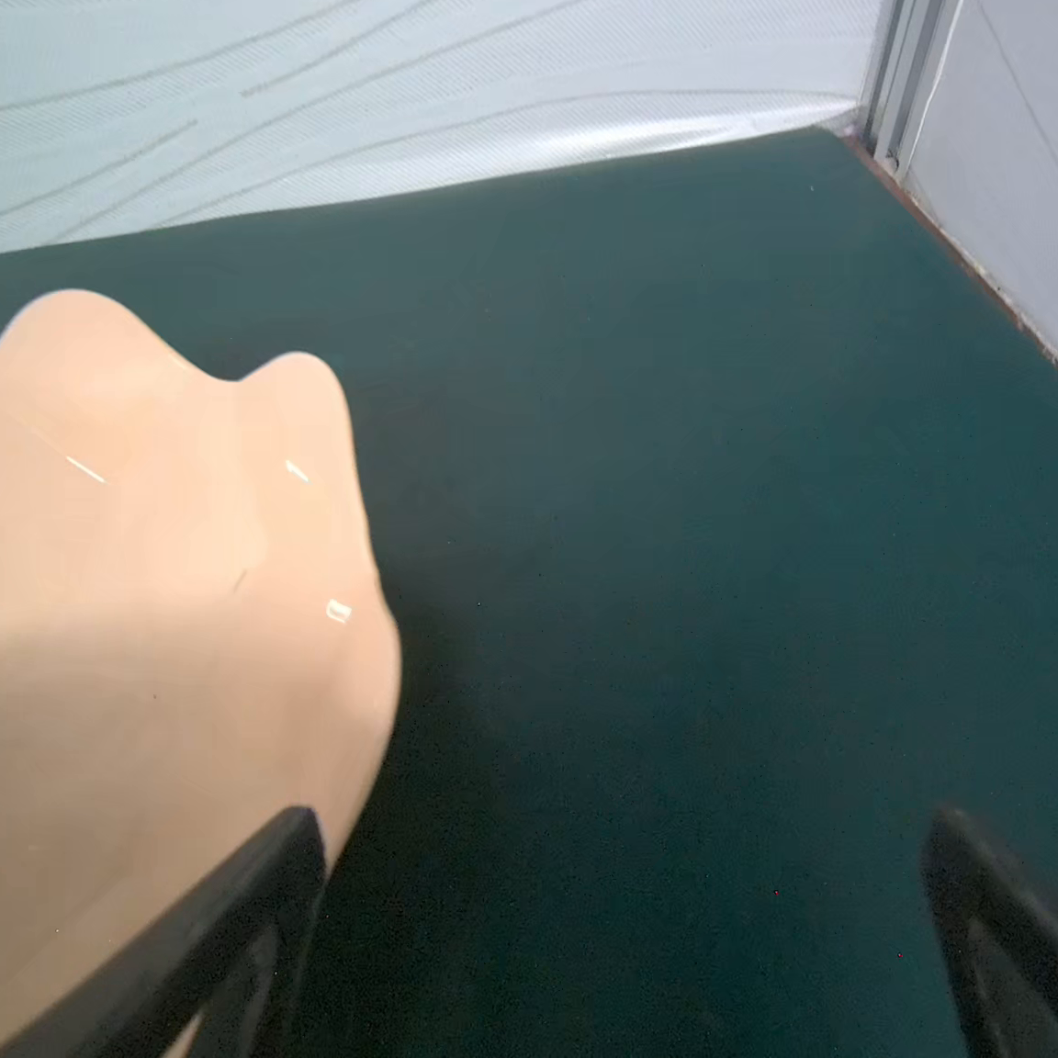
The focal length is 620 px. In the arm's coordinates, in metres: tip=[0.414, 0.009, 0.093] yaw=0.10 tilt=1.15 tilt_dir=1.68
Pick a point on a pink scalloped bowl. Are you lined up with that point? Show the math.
Pink scalloped bowl: pixel (46, 624)
Where the gripper would land if lowered straight down: (616, 915)
Gap right in the picture ≈ -0.178 m
Gap up in the picture ≈ 0.072 m
Picture right, in the arm's axes = (cos(yaw), sin(yaw)) = (cos(0.10), sin(0.10)) = (0.995, 0.100)
Picture up, in the arm's axes = (-sin(yaw), cos(yaw)) = (-0.100, 0.995)
Move = gap right * picture right + gap up * picture up = -0.178 * (0.995, 0.100) + 0.072 * (-0.100, 0.995) = (-0.184, 0.054) m
New position = tip + move = (0.414, 0.009) + (-0.184, 0.054) = (0.230, 0.063) m
Distance to move = sqrt((-0.184)^2 + 0.054^2) = 0.192 m
Lined up (within 0.02 m)? 0.192 >= 0.02, so no
